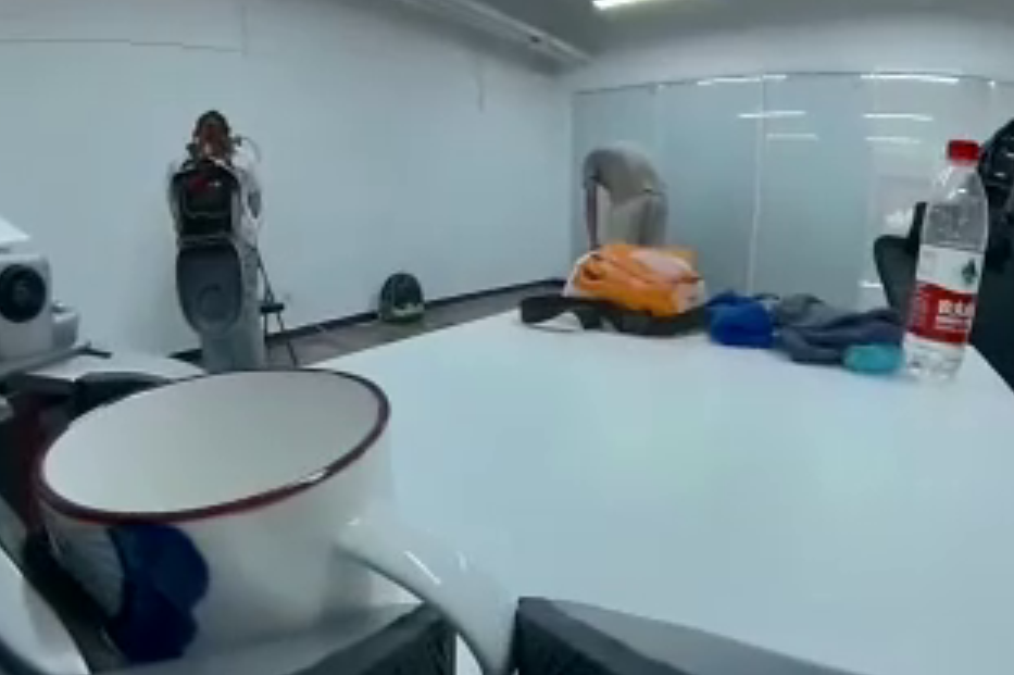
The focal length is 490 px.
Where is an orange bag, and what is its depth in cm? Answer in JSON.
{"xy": [637, 278], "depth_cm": 57.3}
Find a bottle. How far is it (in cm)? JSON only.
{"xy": [940, 347], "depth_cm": 38.3}
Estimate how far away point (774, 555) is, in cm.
20.7
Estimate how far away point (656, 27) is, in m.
4.886
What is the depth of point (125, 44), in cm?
256.5
